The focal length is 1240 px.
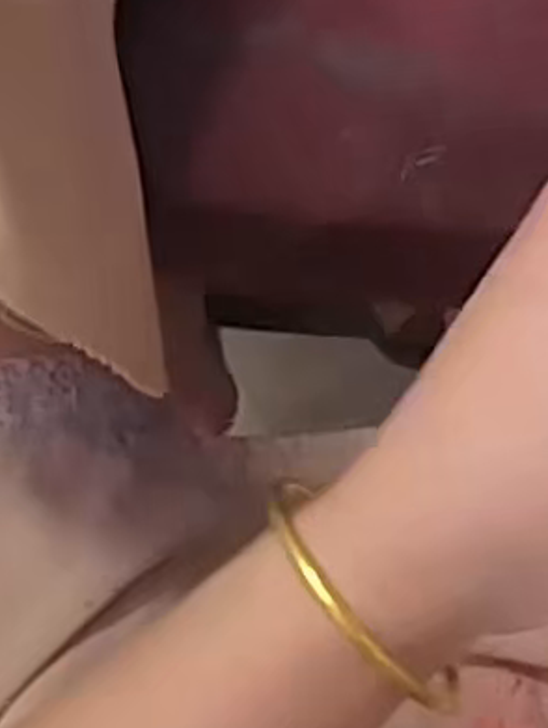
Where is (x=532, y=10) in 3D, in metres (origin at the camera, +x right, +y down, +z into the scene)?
(0.071, -0.097, 0.328)

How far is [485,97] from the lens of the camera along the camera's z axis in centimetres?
33.0

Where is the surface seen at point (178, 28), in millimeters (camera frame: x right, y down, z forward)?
(-26, -90, 325)

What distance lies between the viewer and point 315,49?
32.9 cm

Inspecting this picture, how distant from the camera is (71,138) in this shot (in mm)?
289

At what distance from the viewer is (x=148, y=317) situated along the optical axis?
0.304m

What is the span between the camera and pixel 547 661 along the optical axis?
1.245 feet

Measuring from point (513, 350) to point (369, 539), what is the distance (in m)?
0.047

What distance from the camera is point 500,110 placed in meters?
0.330

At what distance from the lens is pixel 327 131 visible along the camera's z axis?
33.1 cm

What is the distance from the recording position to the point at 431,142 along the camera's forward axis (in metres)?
0.330

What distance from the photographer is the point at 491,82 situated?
0.329 m

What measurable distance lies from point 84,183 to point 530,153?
122 millimetres

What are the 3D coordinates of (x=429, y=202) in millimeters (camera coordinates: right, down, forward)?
(42, -44, 330)
